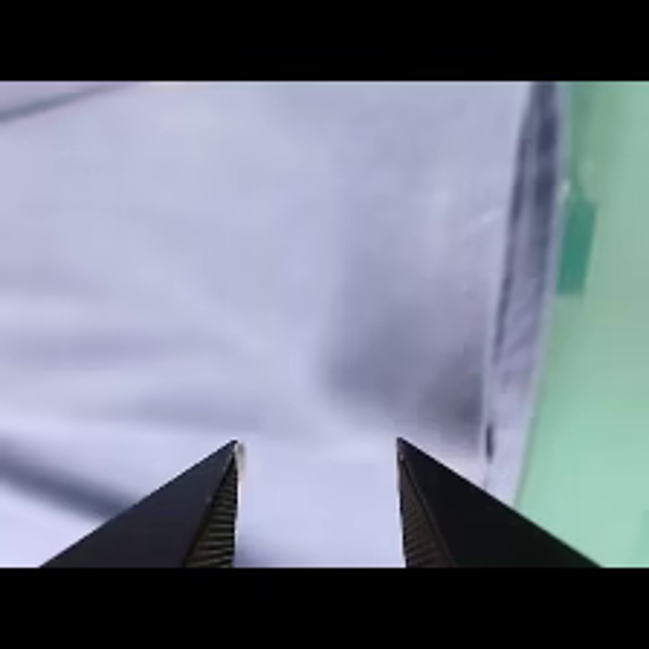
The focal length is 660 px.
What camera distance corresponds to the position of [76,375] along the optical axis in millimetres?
226

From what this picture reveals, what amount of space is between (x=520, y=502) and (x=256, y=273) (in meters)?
0.113

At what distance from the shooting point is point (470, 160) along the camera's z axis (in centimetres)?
17.0

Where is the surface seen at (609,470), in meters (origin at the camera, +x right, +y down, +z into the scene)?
(0.100, 0.034, 0.204)

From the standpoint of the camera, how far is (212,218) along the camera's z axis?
0.625 feet

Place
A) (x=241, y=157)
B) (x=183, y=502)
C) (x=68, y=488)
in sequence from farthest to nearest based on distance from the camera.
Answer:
1. (x=68, y=488)
2. (x=241, y=157)
3. (x=183, y=502)

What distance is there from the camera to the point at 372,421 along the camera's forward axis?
213 mm

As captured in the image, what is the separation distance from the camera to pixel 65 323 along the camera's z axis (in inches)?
8.54

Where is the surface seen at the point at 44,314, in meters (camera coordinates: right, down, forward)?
(-0.077, -0.015, 0.217)

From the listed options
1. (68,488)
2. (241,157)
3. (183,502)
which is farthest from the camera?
(68,488)

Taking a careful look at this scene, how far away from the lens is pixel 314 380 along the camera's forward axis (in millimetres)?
210

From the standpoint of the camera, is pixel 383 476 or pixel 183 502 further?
pixel 383 476

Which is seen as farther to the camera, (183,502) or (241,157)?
(241,157)

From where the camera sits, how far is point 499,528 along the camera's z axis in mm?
117

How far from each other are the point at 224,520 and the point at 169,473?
9.7 cm

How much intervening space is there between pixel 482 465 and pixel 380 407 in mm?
38

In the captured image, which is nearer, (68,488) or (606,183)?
(606,183)

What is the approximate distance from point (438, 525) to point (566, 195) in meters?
0.094

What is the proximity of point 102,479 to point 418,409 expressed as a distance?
120mm

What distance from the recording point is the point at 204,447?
231 millimetres

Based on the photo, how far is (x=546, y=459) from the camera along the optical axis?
0.206 metres

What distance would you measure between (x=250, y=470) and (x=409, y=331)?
0.252ft

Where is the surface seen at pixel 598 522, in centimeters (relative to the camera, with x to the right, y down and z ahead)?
(10.1, 5.2, 21.4)
